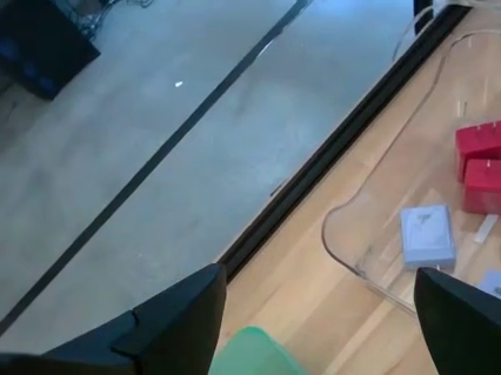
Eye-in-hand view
Along the image's vertical axis, the red block at <495, 176> is displaced from the blue block at <429, 252> in this direction: up.
To reach the horizontal middle of the picture, the blue block at <429, 252> must slide left.
To line up with the red block at <495, 176>, the gripper should sidestep right.
